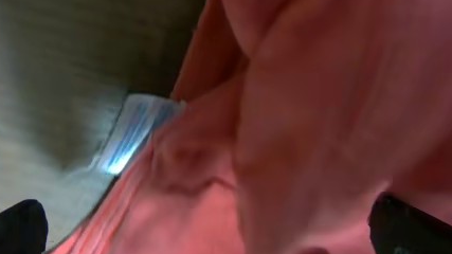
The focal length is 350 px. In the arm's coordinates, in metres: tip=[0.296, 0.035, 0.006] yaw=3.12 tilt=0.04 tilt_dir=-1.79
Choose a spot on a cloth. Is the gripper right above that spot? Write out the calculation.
Cloth: pixel (206, 248)
Where the gripper would land: (205, 196)
Offset right in the image: about 0.000 m
Offset up in the image: about -0.021 m
Image right, in the arm's axes = (cos(yaw), sin(yaw)) = (cos(3.12), sin(3.12)) = (-1.000, 0.022)
Image up, in the arm's axes = (-sin(yaw), cos(yaw)) = (-0.022, -1.000)
Move = offset right * image right + offset up * image up = 0.000 * (-1.000, 0.022) + (-0.021) * (-0.022, -1.000) = (0.000, 0.021) m
New position = tip + move = (0.296, 0.035) + (0.000, 0.021) = (0.296, 0.056) m
Distance to move = sqrt(0.000^2 + 0.021^2) = 0.021 m
Lined up (within 0.02 m)? 0.021 >= 0.02, so no
